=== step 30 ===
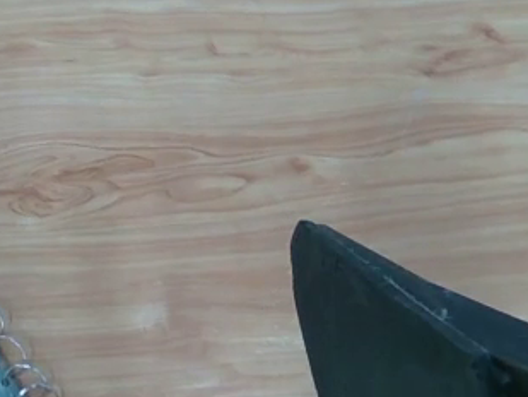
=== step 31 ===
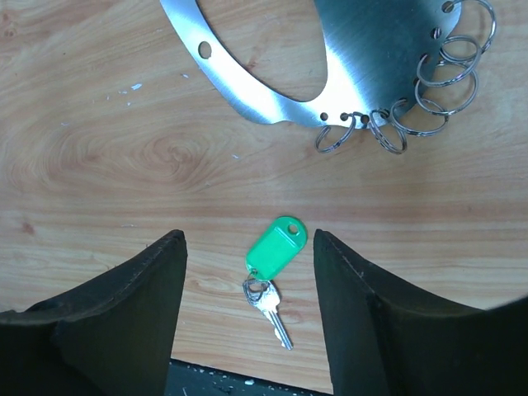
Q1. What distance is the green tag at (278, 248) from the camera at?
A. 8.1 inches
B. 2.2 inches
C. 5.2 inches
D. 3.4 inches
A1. A. 8.1 inches

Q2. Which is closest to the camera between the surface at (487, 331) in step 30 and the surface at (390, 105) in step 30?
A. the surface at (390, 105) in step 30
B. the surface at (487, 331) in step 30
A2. B. the surface at (487, 331) in step 30

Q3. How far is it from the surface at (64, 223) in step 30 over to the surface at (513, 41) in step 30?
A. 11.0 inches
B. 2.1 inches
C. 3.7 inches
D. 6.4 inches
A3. A. 11.0 inches

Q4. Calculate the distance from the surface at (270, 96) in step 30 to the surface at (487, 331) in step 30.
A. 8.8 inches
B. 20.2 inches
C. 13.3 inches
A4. C. 13.3 inches

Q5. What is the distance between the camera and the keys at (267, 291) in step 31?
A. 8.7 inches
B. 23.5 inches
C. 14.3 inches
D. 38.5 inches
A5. A. 8.7 inches

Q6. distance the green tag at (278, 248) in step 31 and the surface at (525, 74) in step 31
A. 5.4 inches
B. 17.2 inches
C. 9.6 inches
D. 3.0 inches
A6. A. 5.4 inches

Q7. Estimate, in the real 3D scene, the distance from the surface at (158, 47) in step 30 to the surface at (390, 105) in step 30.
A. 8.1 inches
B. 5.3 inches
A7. B. 5.3 inches

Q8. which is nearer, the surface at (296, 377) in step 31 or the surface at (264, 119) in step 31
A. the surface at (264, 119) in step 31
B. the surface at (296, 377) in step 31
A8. A. the surface at (264, 119) in step 31

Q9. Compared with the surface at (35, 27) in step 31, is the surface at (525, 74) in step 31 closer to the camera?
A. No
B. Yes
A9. B. Yes

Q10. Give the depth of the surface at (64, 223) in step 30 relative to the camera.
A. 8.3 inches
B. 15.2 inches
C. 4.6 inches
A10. B. 15.2 inches

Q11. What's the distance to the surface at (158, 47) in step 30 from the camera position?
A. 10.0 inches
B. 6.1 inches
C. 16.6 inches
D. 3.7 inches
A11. C. 16.6 inches

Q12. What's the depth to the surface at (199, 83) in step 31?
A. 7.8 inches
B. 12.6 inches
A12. A. 7.8 inches

